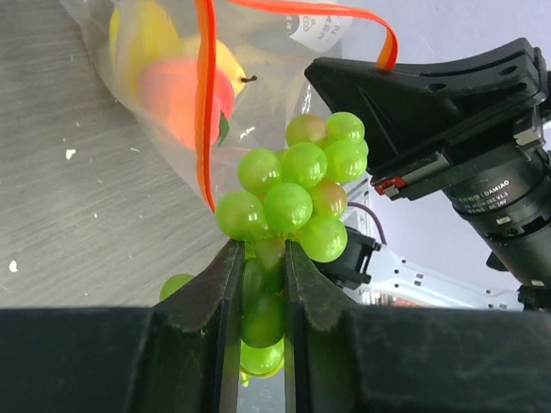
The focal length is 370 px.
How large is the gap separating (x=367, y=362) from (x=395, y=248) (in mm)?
868

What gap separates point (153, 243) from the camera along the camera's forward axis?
0.409m

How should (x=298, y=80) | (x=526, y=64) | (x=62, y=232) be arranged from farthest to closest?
(x=298, y=80) → (x=62, y=232) → (x=526, y=64)

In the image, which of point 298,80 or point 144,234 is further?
point 298,80

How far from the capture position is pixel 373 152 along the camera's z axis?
0.240 m

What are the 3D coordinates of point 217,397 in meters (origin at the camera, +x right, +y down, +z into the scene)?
(-0.011, 0.036, 0.069)

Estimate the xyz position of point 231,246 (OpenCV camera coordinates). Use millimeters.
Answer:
(-16, 14, 131)

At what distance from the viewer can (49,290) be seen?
327 millimetres

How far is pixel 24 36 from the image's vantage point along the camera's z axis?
0.935 ft

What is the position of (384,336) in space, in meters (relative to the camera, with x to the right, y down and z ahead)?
(0.010, 0.012, 0.033)

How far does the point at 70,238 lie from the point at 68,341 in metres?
0.349

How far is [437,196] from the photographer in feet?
2.457

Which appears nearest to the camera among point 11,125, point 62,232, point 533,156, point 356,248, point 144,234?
point 533,156

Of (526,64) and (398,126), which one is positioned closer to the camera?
(526,64)

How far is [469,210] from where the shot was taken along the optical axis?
0.232m

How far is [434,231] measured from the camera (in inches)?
30.81

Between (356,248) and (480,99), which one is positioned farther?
(356,248)

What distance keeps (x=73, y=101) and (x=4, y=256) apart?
144 mm

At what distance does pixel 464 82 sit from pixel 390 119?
45 mm

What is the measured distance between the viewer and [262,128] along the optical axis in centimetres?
52.5

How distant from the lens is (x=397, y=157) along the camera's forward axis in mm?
231

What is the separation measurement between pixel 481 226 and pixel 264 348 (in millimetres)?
179
